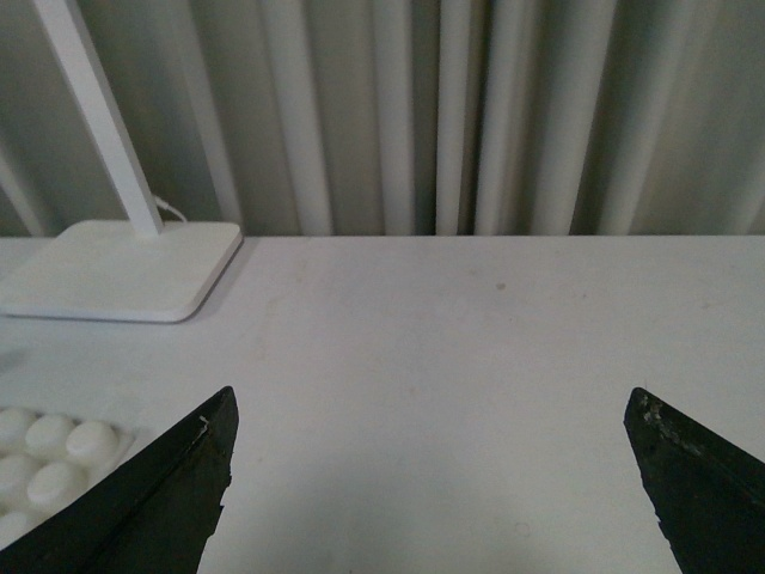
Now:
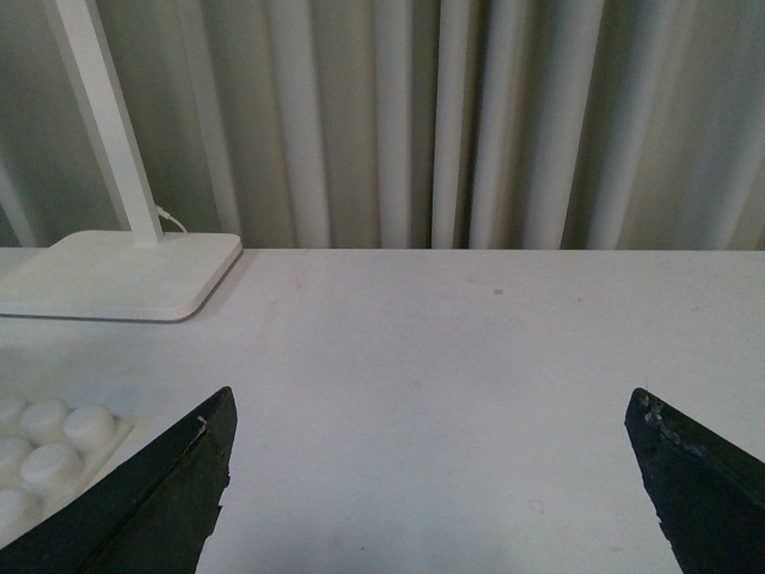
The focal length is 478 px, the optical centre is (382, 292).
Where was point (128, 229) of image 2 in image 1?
[128, 219]
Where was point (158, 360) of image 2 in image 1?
[159, 365]
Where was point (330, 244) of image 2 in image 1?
[332, 230]
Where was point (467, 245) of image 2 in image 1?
[473, 231]
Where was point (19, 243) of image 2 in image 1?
[28, 231]
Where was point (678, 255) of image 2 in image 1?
[692, 241]
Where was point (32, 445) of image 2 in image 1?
[38, 463]
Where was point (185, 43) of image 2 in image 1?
[173, 29]
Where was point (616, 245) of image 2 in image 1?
[628, 230]
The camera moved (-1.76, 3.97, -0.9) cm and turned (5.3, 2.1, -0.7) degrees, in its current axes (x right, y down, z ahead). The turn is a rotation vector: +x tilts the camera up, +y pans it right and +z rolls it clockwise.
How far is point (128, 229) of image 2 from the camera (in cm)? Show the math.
Match in image 1: (128, 219)
Lens distortion: small
Without the rotation = (128, 219) rotated by (-5.3, -2.1, 0.7) degrees = (108, 260)
Shift in y = 260 - 229 = 31 px
Pixels from centre = 260 - 292 = -32 px
Depth = (focal length * move down - pixels from centre * move ahead) / shift = (478 * 3.97 - (-32) * (-0.9)) / 31 = (1897.66 - 28.8) / 31 = 1868.86 / 31 = 60.3 cm
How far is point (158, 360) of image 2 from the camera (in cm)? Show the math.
Match in image 1: (159, 365)
Lens distortion: small
Without the rotation = (159, 365) rotated by (-5.3, -2.1, 0.7) degrees = (132, 410)
Shift in y = 410 - 360 = 50 px
Pixels from centre = 410 - 292 = 118 px
Depth = (focal length * move down - pixels from centre * move ahead) / shift = (478 * 3.97 - 118 * (-0.9)) / 50 = (1897.66 - (-106.2)) / 50 = 2003.86 / 50 = 40.1 cm
